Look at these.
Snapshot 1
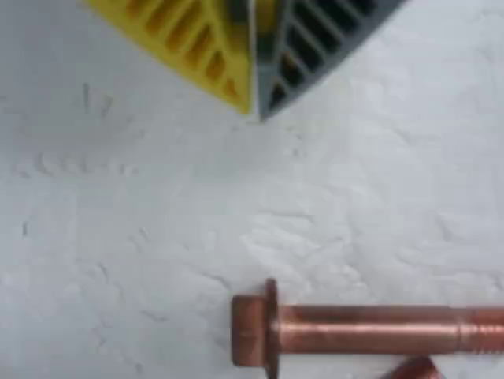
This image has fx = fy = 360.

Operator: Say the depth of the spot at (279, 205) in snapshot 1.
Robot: The distance from the camera to the spot at (279, 205) in snapshot 1 is 5.8 inches.
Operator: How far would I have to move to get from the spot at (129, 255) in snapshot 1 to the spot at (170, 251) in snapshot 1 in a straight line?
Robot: From the spot at (129, 255) in snapshot 1 to the spot at (170, 251) in snapshot 1 it is 0.7 inches.
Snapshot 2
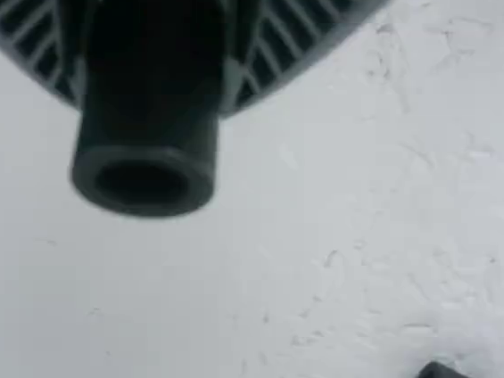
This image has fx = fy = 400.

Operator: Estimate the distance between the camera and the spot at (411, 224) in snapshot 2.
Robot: Seen from the camera, the spot at (411, 224) in snapshot 2 lies at a depth of 9.9 inches.
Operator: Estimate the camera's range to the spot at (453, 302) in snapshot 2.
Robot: The distance from the camera to the spot at (453, 302) in snapshot 2 is 9.6 inches.
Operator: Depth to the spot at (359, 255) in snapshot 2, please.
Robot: The spot at (359, 255) in snapshot 2 lies at roughly 9.8 inches from the camera.
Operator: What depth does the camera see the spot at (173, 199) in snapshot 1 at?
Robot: Measured from the camera, the spot at (173, 199) in snapshot 1 is 5.9 inches away.
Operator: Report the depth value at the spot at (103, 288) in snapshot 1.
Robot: The spot at (103, 288) in snapshot 1 has a depth from the camera of 5.8 inches.
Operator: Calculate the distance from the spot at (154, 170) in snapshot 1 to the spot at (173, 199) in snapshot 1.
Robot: The distance of the spot at (154, 170) in snapshot 1 from the spot at (173, 199) in snapshot 1 is about 0.6 inches.
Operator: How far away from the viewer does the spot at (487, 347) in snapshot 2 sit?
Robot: The spot at (487, 347) in snapshot 2 is at a depth of 9.5 inches.
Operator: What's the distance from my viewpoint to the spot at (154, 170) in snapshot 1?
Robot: The spot at (154, 170) in snapshot 1 is at a depth of 6.0 inches.
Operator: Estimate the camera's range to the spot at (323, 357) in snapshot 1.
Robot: The camera is separated from the spot at (323, 357) in snapshot 1 by 5.5 inches.
